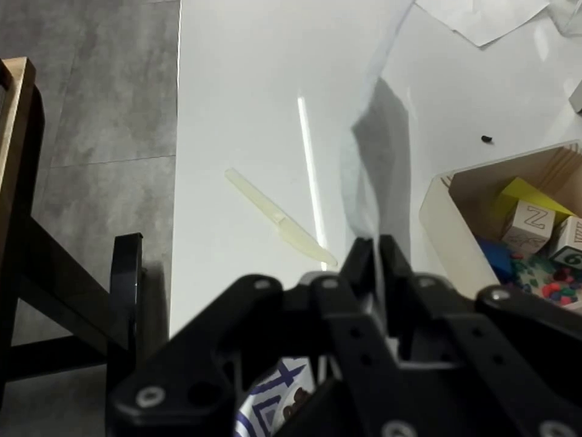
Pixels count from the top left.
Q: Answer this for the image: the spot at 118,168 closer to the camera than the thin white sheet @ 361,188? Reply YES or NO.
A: NO
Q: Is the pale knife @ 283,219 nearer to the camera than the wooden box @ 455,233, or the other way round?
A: wooden box
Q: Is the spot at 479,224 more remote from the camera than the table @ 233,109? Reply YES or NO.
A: NO
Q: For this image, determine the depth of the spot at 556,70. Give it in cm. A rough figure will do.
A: 51
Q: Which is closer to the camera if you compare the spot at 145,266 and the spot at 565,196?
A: spot at 565,196
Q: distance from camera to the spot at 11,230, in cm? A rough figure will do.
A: 62
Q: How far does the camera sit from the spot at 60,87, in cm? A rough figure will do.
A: 174
